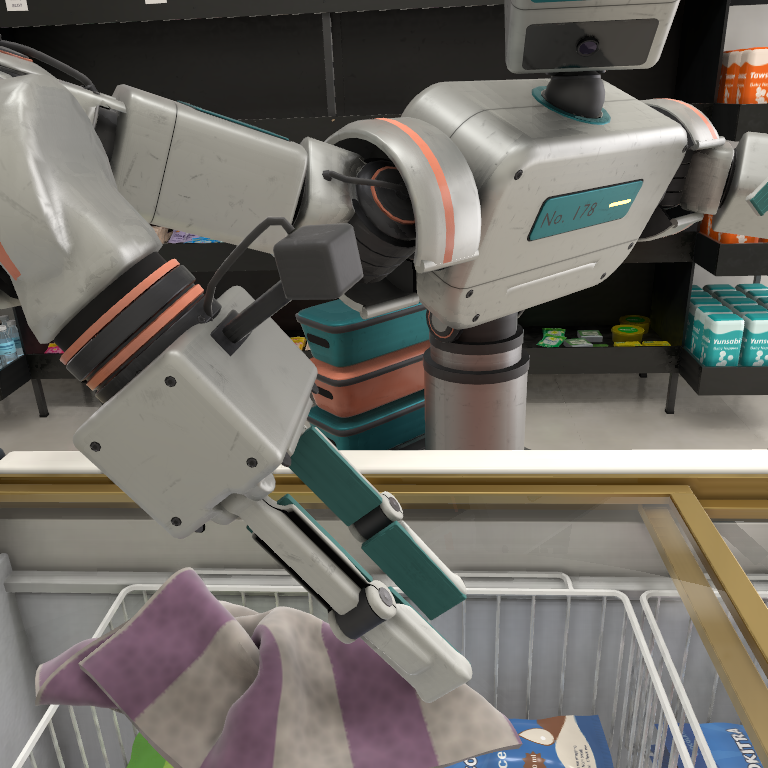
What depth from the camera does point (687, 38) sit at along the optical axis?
2.454 m

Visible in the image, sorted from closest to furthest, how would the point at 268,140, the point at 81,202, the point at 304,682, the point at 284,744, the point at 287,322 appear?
the point at 81,202 < the point at 284,744 < the point at 304,682 < the point at 268,140 < the point at 287,322

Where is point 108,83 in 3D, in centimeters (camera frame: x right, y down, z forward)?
(-104.5, -114.0, 269.9)

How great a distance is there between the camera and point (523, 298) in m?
0.931

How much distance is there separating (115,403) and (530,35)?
67.0cm

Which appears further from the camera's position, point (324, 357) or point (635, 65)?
point (324, 357)

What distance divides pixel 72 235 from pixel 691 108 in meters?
1.002

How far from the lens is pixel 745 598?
0.465 meters

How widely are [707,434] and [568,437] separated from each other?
0.484 meters

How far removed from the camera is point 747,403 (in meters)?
2.720

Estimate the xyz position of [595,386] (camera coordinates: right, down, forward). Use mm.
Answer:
(870, 10, 2924)

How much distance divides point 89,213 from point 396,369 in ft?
3.119

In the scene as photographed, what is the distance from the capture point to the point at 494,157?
0.731 meters

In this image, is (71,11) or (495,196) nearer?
(495,196)

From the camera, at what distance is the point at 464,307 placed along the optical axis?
0.846 m

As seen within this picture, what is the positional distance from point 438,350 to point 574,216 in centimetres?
29.0

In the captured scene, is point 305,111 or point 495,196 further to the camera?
point 305,111

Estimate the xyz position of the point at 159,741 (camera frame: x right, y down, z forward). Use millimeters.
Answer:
(-114, 181, 360)

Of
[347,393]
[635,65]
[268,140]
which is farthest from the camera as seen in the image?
[347,393]

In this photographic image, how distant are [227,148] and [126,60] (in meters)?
2.441

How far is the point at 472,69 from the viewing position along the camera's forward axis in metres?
2.601

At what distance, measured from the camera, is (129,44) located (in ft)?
8.666

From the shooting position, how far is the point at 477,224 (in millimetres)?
709
